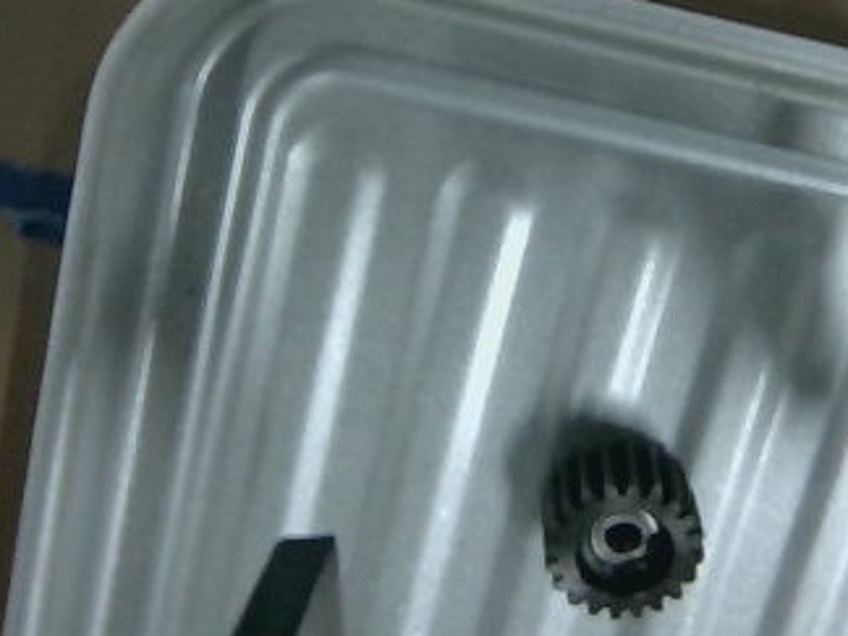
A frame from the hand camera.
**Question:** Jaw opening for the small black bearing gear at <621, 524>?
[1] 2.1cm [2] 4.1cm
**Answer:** 1

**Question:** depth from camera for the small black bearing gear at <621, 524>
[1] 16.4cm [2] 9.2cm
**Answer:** 1

